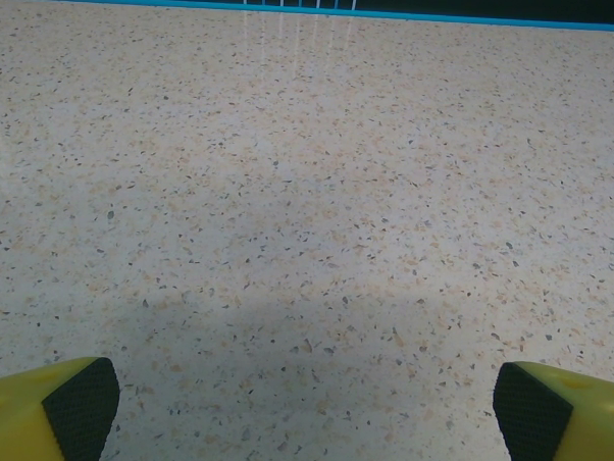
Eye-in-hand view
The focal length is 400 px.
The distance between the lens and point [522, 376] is 8 centimeters.
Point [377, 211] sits 22 centimeters from the camera.
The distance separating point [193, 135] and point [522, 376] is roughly 22 centimeters.
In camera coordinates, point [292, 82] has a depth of 29 centimeters.
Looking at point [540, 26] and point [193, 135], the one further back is point [540, 26].
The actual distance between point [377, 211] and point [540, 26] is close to 36 centimeters.
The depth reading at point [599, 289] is 20 centimeters.
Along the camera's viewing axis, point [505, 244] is 22 centimeters out.
